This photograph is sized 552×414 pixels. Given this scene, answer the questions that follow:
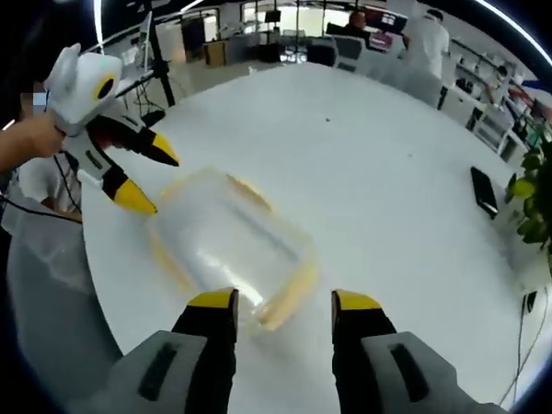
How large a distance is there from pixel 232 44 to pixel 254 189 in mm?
5209

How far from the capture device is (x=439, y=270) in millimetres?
195

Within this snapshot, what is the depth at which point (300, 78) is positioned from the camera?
25.51 inches

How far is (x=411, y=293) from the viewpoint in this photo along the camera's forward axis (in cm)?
18.5

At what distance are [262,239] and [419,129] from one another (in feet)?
1.791

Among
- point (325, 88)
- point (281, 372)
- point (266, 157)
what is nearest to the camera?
point (281, 372)

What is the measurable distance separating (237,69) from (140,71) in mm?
3942

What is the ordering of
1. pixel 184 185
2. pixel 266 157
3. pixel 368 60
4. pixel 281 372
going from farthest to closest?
pixel 368 60, pixel 266 157, pixel 184 185, pixel 281 372

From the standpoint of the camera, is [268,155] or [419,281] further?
[268,155]

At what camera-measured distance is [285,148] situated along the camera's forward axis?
353mm

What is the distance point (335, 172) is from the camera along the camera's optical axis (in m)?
0.312

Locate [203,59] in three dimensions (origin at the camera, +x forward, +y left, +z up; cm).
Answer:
(442.5, 226.3, 453.3)

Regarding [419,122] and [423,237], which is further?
[419,122]

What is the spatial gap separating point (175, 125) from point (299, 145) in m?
0.351

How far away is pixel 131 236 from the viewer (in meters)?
0.251

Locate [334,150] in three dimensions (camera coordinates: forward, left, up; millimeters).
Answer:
(349, -111, 108)

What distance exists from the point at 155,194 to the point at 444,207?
0.526 meters

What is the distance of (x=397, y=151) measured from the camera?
0.352 metres

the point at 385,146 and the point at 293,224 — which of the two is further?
the point at 385,146

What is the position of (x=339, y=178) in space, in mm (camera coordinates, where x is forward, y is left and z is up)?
(304, -103, 47)

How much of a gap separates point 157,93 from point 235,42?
103.61 inches

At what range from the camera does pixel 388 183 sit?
29.5 centimetres

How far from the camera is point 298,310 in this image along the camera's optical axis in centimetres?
19.0
